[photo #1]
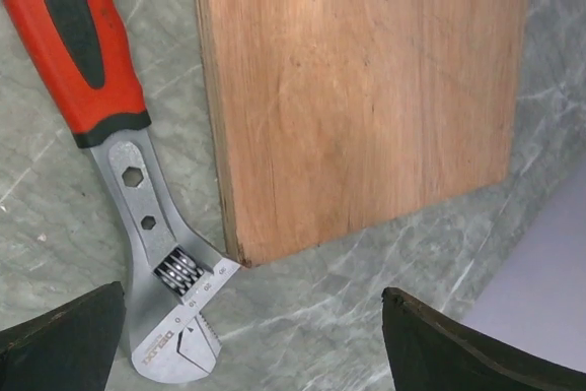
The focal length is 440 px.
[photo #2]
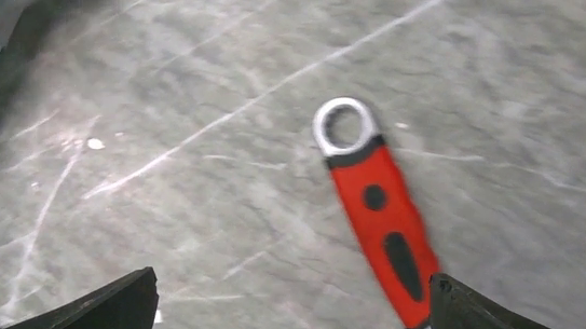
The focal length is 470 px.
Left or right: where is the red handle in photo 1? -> Left
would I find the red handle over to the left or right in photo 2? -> Right
